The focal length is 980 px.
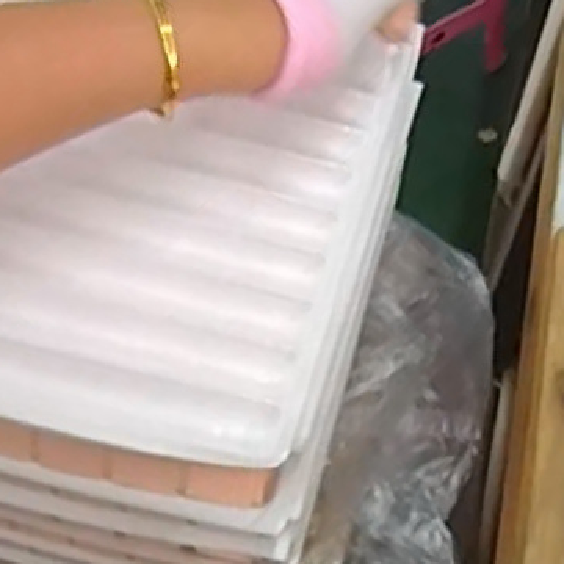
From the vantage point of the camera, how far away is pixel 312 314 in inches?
18.40

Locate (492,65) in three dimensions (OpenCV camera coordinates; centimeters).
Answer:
(29.8, -30.7, 136.6)

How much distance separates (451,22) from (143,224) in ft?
3.16

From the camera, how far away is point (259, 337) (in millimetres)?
465

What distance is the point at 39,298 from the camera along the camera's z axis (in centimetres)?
47.8

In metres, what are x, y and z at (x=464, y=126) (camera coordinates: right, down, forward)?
(0.266, -0.228, 1.413)

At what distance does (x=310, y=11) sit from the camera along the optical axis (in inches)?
17.15

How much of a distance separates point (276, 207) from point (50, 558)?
276mm

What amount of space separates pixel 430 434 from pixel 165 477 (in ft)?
0.76

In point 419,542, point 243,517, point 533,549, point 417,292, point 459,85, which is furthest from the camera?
point 459,85

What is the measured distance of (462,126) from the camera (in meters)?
1.41

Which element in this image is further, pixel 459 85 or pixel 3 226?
pixel 459 85

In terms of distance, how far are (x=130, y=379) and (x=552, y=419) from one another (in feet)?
0.64

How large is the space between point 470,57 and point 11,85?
109.3 cm

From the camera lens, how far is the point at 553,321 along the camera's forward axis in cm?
47.8

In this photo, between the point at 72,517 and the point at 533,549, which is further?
the point at 72,517

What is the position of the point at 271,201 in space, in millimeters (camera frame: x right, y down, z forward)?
(-5, -42, 509)

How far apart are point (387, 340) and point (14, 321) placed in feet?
1.05

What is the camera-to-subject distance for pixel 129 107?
412mm

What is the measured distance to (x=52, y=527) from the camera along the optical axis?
57.0 cm

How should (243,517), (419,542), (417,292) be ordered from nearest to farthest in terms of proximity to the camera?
(243,517)
(419,542)
(417,292)

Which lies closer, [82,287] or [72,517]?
[82,287]

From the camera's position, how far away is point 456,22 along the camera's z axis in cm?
135.0
